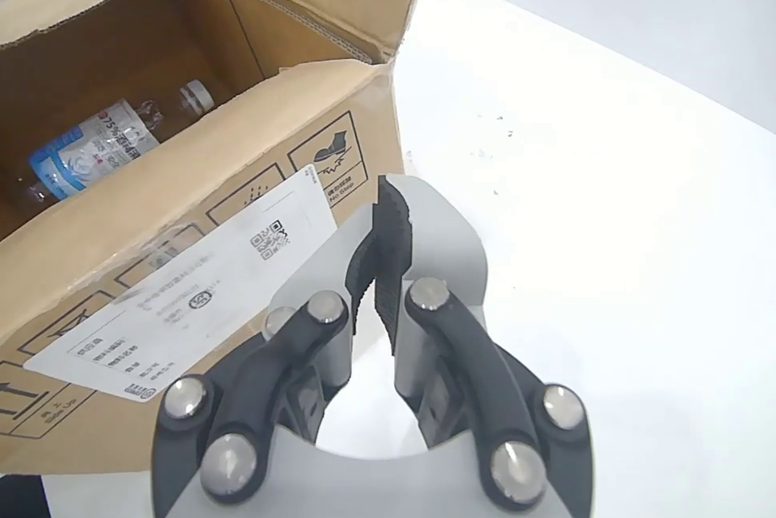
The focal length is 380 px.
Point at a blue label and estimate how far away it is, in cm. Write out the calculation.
Position in the image: (94, 146)
Endpoints: (40, 181), (141, 121)
Span in pixels = sqrt((141 - 40)^2 + (181 - 121)^2) = 117 px
Real span ≈ 8.4 cm
Distance = focal length * real span / span in pixels = 380 * 8.4 / 117 = 27.3 cm
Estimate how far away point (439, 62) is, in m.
0.403
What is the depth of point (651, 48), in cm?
125.3
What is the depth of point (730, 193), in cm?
27.7
